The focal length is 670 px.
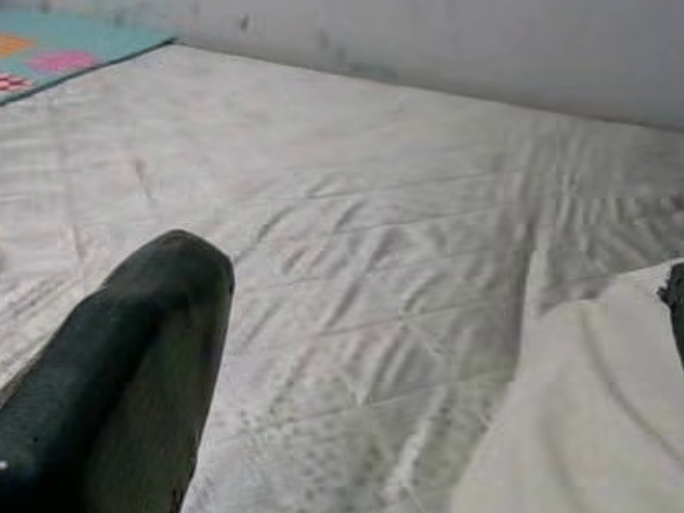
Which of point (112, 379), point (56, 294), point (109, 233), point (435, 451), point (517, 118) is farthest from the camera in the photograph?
point (517, 118)

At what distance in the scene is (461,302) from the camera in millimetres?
716

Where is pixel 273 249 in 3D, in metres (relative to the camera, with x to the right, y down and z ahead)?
(-0.079, -0.007, 0.791)

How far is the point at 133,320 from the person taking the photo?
0.073 m

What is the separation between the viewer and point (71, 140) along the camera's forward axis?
104.2 cm

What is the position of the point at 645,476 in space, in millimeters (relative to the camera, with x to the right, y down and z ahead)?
(154, 112, 329)

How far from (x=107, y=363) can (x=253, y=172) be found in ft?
2.996

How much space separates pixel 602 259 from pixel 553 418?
0.454m

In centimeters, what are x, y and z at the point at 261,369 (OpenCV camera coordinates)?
(-7.2, 10.3, 61.9)

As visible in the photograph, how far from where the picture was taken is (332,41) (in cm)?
137.8

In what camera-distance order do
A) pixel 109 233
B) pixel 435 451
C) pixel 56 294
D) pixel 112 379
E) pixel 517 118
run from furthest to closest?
pixel 517 118, pixel 109 233, pixel 56 294, pixel 435 451, pixel 112 379

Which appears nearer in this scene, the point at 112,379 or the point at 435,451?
the point at 112,379

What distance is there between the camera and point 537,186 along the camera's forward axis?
0.956 m

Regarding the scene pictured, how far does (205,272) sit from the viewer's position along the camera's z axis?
0.298 ft

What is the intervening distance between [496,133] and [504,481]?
32.90 inches

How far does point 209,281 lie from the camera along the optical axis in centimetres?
9.1

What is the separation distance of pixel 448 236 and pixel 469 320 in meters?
0.166

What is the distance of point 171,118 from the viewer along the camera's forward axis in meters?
1.126

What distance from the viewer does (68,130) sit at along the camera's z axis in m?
1.073

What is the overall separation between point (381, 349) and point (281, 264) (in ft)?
0.581

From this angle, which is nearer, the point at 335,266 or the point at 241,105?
the point at 335,266

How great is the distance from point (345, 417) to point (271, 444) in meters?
0.067

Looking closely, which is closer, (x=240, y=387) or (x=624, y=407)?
(x=624, y=407)
